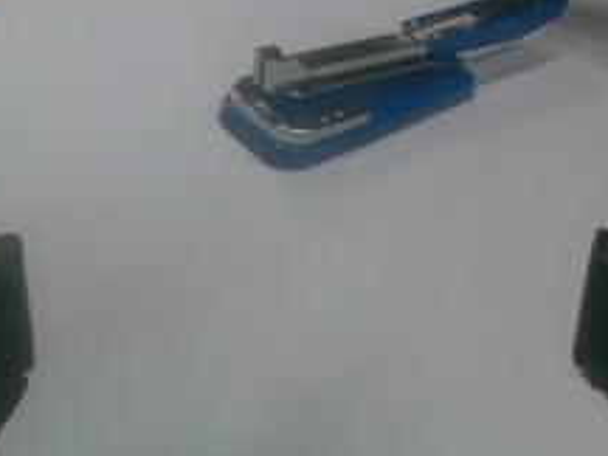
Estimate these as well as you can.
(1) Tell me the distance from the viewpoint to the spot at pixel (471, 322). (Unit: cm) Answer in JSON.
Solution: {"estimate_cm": 21.4}
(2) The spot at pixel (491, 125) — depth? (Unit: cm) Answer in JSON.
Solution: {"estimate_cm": 31.2}
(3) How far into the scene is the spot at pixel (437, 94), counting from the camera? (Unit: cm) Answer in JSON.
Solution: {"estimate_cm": 30.9}
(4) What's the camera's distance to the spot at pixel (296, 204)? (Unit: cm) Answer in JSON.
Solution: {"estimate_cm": 24.7}
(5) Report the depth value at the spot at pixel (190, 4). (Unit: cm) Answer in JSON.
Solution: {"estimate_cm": 37.5}
